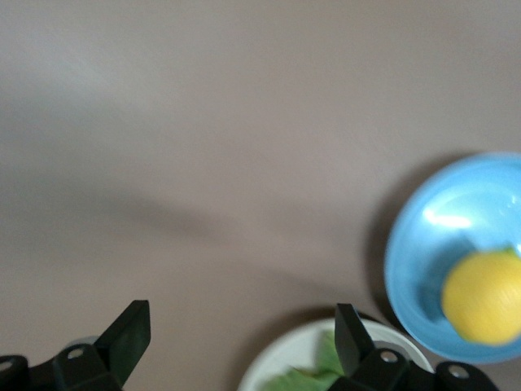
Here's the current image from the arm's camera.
**how about the blue plate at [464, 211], up or down from the gripper axis in the gripper cam?**
up

**Should the TCP slide left or right to align with the lemon?**
right

**Is the gripper going to be short of the blue plate even after moving 23 centimeters in the direction it points?**
No

**left/right distance from the fingertips to the blue plate
I need it in cm. Round it. Digits only. Use signs: + is left.**
-20

